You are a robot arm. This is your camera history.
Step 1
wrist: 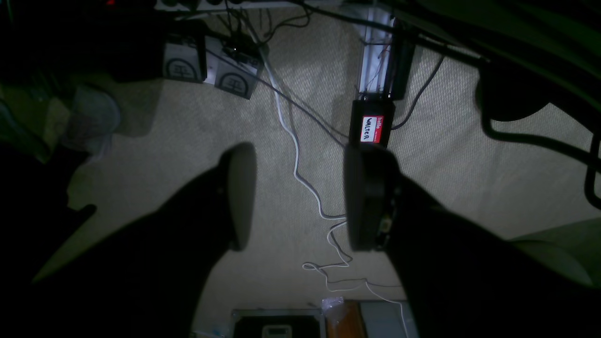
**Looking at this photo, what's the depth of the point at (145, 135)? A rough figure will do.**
Roughly 0.79 metres.

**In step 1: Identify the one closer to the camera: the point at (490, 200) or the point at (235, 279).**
The point at (490, 200).

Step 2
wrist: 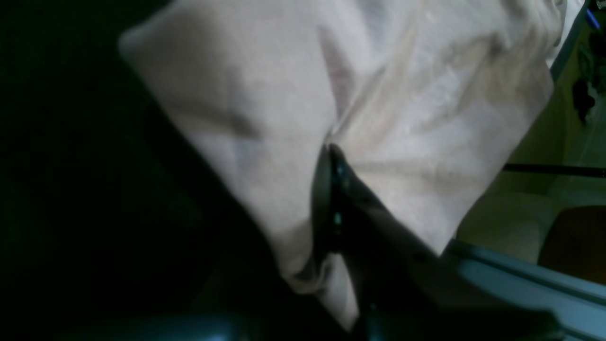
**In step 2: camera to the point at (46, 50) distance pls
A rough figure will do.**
Close to 0.08 metres.

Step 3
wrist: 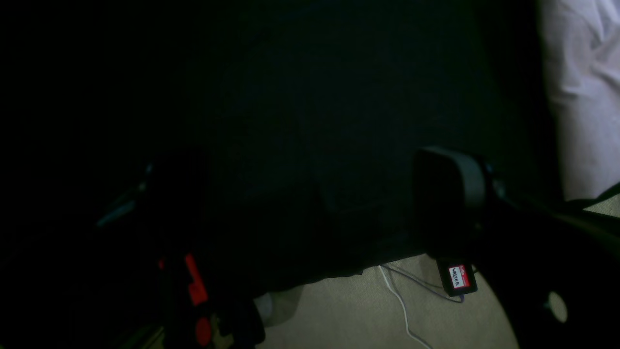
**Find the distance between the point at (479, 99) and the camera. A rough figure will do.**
It's about 0.22 metres away.

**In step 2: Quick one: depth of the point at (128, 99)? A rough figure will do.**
It's 0.08 metres away.

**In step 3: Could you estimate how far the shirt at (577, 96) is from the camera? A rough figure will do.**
I'd say 0.20 metres.

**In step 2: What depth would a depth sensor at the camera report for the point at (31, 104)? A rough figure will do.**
I'd say 0.08 metres.

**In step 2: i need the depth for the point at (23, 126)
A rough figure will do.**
Its depth is about 0.08 metres.

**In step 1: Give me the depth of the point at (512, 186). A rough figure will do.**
About 0.85 metres.

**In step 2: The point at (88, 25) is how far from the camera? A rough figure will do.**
About 0.08 metres.

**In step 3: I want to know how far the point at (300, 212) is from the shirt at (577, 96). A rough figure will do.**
Just about 0.24 metres.

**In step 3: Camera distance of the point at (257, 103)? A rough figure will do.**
The camera is 0.24 metres from the point at (257, 103).

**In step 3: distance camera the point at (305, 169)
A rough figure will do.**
Roughly 0.24 metres.

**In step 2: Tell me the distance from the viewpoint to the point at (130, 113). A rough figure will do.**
That's 0.08 metres.

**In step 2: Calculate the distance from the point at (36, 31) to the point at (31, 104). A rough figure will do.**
It comes to 0.02 metres.

